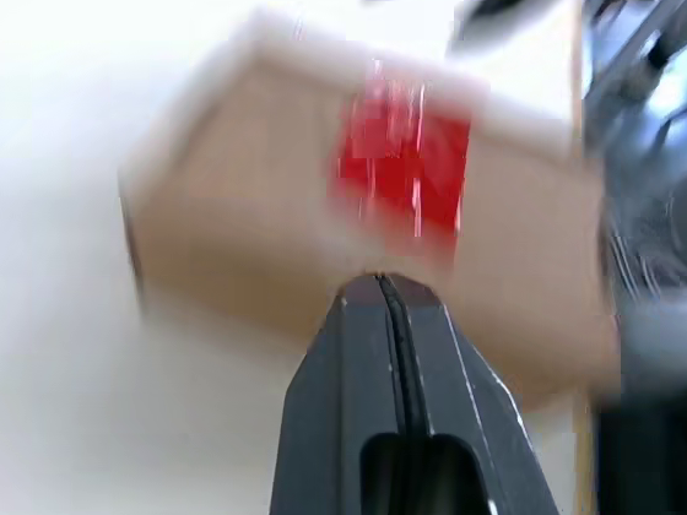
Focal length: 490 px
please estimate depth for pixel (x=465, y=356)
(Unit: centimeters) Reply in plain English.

Roughly 6.7cm.

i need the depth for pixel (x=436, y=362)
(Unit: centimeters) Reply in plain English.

I'd say 6.4cm.

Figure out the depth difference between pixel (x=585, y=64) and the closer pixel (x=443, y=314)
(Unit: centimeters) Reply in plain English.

Pixel (x=585, y=64) is 29.9cm farther back.

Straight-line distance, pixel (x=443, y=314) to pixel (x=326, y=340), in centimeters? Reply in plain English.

Around 1.8cm.

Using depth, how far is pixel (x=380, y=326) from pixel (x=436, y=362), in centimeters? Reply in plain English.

About 1.0cm.

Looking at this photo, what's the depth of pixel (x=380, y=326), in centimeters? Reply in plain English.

Pixel (x=380, y=326) sits about 7.0cm away.

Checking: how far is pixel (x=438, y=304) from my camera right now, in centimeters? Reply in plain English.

About 7.7cm.

